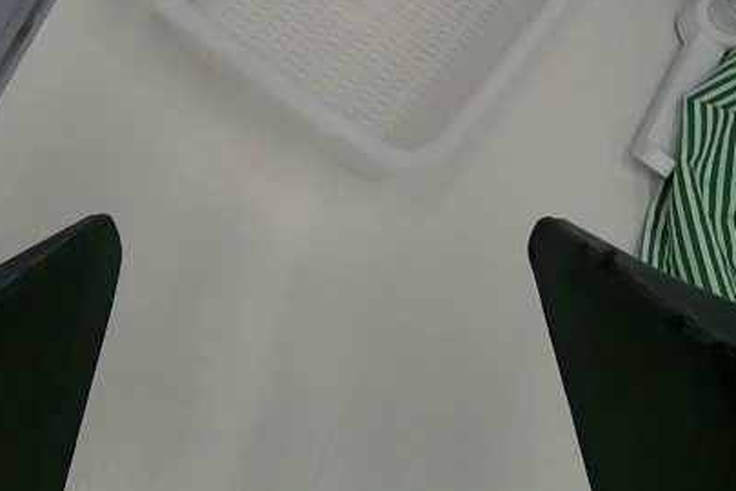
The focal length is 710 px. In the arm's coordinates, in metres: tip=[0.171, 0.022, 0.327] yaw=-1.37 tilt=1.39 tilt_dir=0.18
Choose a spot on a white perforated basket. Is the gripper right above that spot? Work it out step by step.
White perforated basket: pixel (249, 66)
Where the gripper would land: (249, 436)
Error right in the picture: about -0.020 m
Error up in the picture: about 0.196 m
Picture right, in the arm's axes = (cos(yaw), sin(yaw)) = (cos(-1.37), sin(-1.37)) = (0.199, -0.980)
Picture up, in the arm's axes = (-sin(yaw), cos(yaw)) = (0.980, 0.199)
Move = error right * picture right + error up * picture up = -0.020 * (0.199, -0.980) + 0.196 * (0.980, 0.199) = (0.188, 0.059) m
Goal = tip + move = (0.171, 0.022) + (0.188, 0.059) = (0.359, 0.081) m
Length of the move = sqrt(0.188^2 + 0.059^2) = 0.197 m
Lined up (within 0.02 m)? 0.197 >= 0.02, so no
